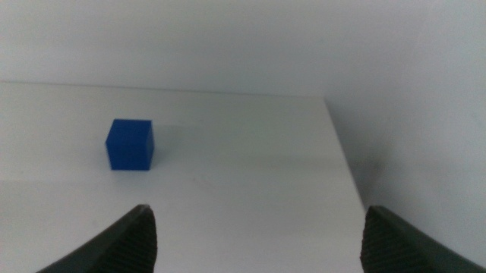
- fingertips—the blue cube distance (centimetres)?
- 36.7 cm
